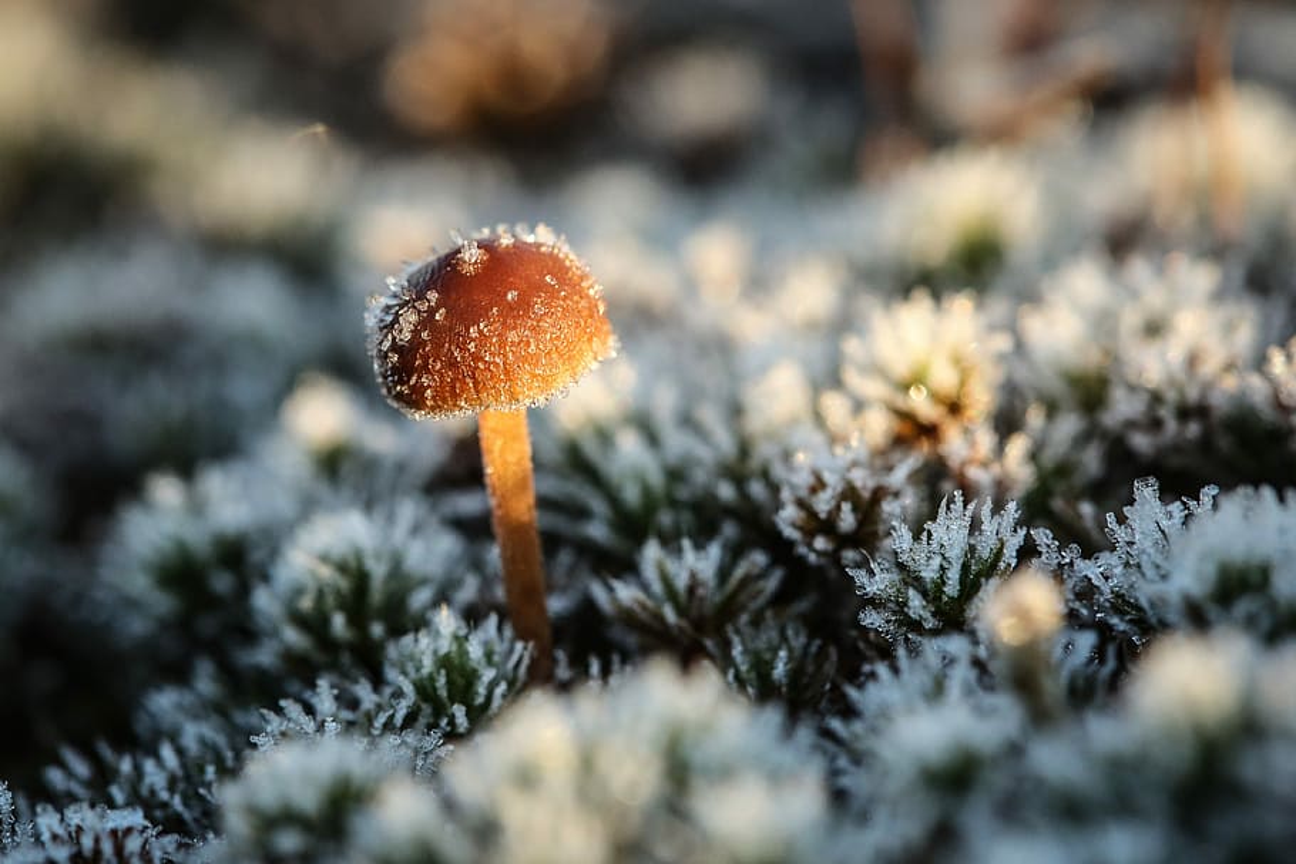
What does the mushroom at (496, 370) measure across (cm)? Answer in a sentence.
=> Side to side, the width of the mushroom at (496, 370) is about 1.5 cm.
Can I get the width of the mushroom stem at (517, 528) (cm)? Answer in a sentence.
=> To fit around the mushroom stem at (517, 528), the fingers should spread 0.3 cm.
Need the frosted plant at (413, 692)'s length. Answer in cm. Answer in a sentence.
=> Measured along its longest side, the frosted plant at (413, 692) is about 1.9 cm.
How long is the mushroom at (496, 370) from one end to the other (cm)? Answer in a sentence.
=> The longest visible dimension of the mushroom at (496, 370) is 2.9 cm.
